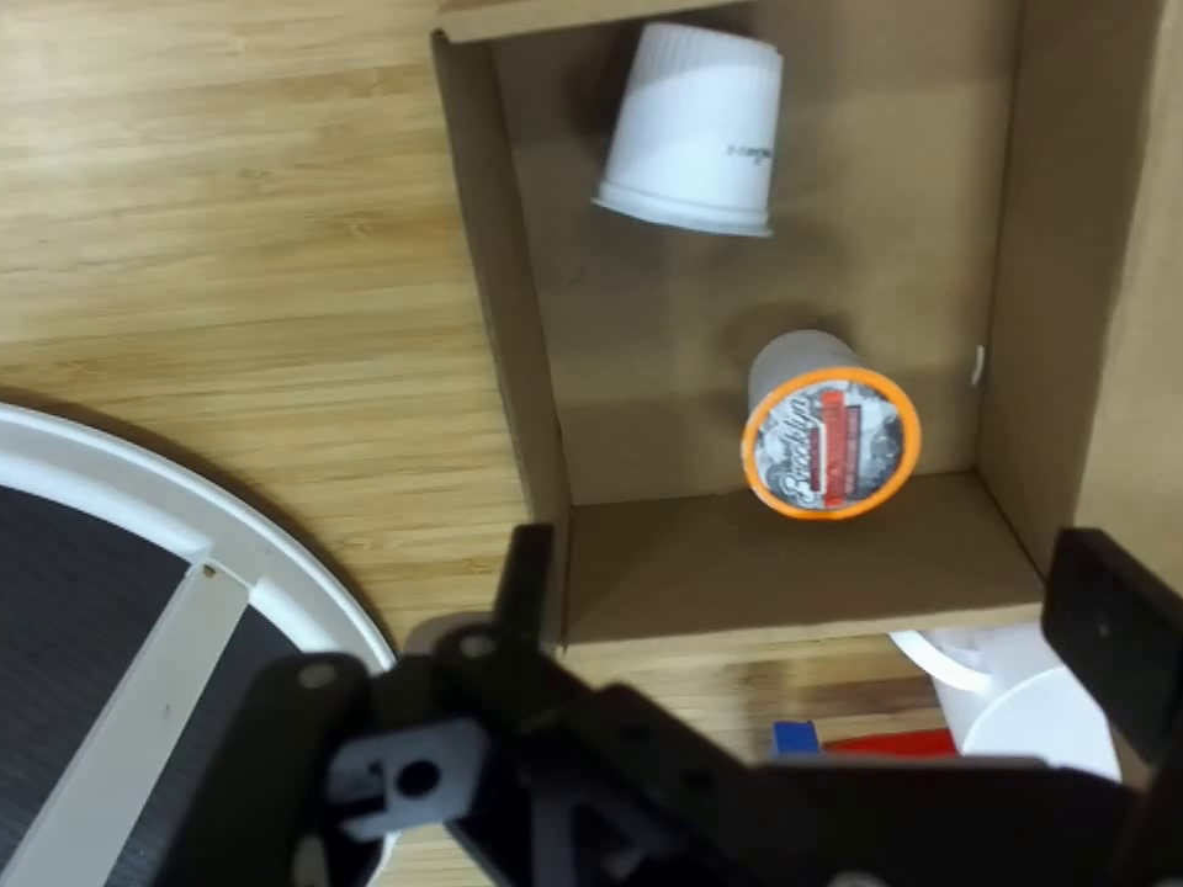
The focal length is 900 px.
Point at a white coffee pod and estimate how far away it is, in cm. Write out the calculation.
Position in the image: (696, 131)
Opposite edges: (617, 114), (775, 143)
Span in the image = √((775 - 617)² + (143 - 114)²) = 161 px
Real span ≈ 3.9 cm
Depth = focal length × real span / span in the image = 900 × 3.9 / 161 = 21.8 cm
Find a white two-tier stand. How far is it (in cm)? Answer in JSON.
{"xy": [36, 453], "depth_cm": 27.9}
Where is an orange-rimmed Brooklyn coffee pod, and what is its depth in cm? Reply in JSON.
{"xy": [832, 445], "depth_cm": 25.7}
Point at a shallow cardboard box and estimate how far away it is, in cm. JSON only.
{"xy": [1065, 272], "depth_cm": 23.3}
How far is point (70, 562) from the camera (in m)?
0.302
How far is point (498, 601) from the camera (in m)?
0.131
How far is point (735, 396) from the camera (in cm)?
30.2
